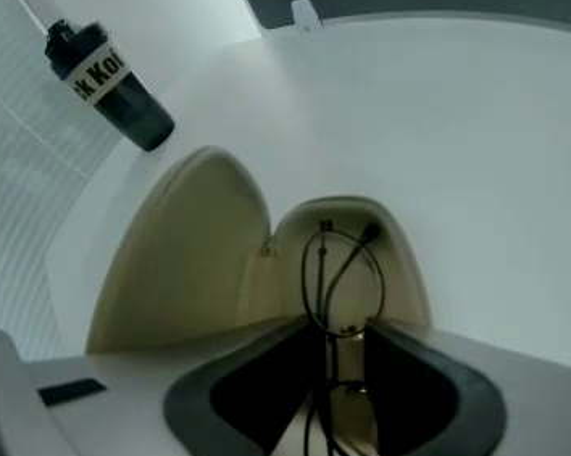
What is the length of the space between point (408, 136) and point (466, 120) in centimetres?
5.0

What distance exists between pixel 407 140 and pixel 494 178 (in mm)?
69

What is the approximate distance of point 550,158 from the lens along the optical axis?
0.326 ft

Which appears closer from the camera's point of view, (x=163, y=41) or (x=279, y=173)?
(x=279, y=173)

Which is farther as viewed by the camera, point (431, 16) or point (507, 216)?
point (431, 16)

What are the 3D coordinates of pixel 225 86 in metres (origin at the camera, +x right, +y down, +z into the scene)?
(-0.104, -0.219, 0.351)

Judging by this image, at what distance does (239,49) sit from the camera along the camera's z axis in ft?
1.40

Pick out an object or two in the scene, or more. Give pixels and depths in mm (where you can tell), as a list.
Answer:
- worktop (549,140): 103 mm
- lid (170,253)
- glasses (342,276)
- dark bottle (110,89)

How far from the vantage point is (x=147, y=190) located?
11.80 inches

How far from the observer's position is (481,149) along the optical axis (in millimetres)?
128

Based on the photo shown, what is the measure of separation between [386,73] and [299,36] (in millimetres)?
226

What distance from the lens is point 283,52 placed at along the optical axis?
326mm

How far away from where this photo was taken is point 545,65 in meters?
0.12

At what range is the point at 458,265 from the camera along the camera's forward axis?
4.45 inches

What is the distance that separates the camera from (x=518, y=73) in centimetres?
13.1

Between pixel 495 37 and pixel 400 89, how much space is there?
0.495 feet

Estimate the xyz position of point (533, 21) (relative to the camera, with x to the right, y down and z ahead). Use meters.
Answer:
(0.282, -0.244, 0.130)

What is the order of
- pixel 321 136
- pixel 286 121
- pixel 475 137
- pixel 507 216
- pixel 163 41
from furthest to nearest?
pixel 163 41 > pixel 286 121 > pixel 321 136 > pixel 475 137 > pixel 507 216
